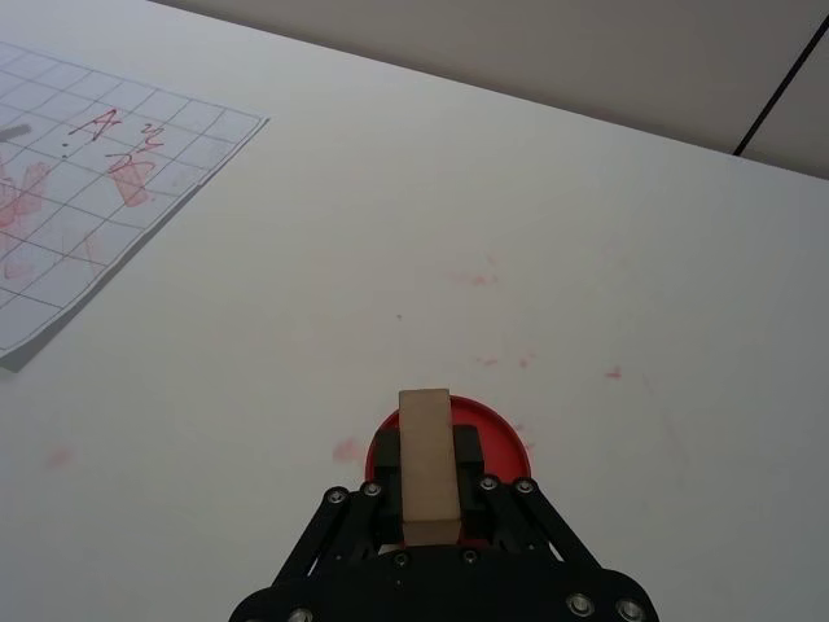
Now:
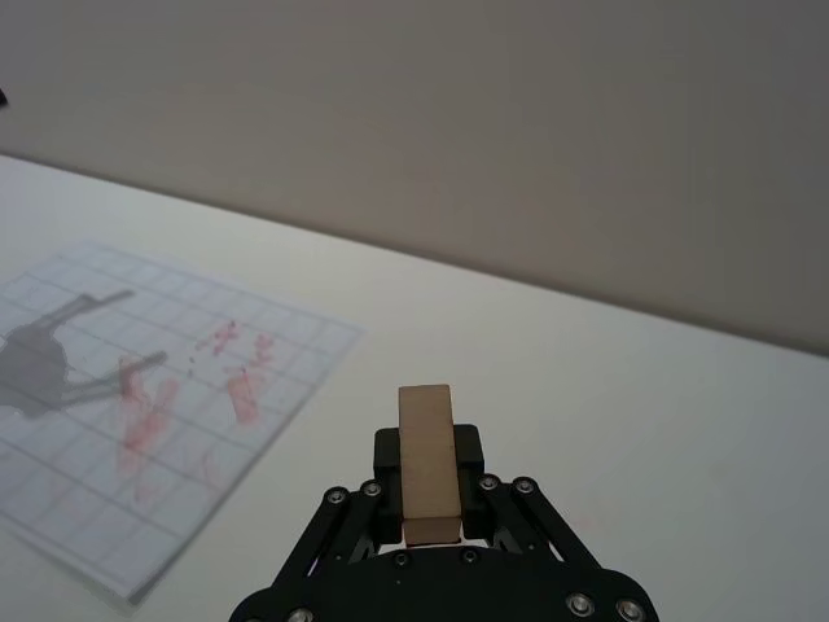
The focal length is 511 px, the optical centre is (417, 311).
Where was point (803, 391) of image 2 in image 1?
[709, 181]
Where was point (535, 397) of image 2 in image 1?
[449, 182]
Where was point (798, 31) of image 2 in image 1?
out of view
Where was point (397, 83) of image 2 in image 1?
out of view
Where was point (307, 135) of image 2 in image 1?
out of view
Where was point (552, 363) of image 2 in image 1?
[469, 152]
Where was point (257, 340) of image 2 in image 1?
[143, 126]
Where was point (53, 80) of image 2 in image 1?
out of view
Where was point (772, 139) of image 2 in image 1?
out of view
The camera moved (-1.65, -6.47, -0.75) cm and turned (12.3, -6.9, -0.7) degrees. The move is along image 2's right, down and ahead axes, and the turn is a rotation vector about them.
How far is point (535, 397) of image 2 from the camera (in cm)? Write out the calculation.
In image 1: (449, 182)
Lens distortion: small
Corrected for the turn = (449, 182) rotated by (-12.3, 6.9, 0.7) degrees = (511, 294)
Parallax in y = 294 - 397 = -103 px
Pixels from centre = 294 - 311 = -17 px
Depth = (focal length * move down - pixels from centre * move ahead) / parallax = (511 * (-6.47) - (-17) * (-0.75)) / (-103) = (-3306.17 - 12.75) / (-103) = -3318.92 / (-103) = 32.2 cm
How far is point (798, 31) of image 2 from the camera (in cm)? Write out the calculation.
In image 1: out of view, so can't triangulate
Depth ≈ 23.4 cm
